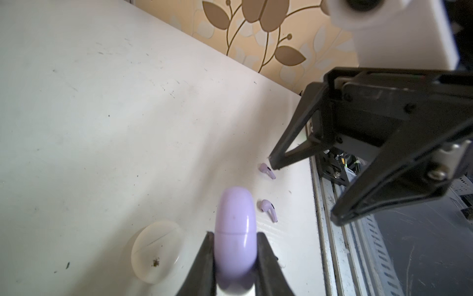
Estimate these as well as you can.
Seen from the camera, does the lavender earbud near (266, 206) have to move closer or farther to get over to the round lavender charging case near (235, 221)? Return JSON. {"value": "closer"}
Is the round lavender charging case near (235, 221) over 2 in across? Return JSON. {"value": false}
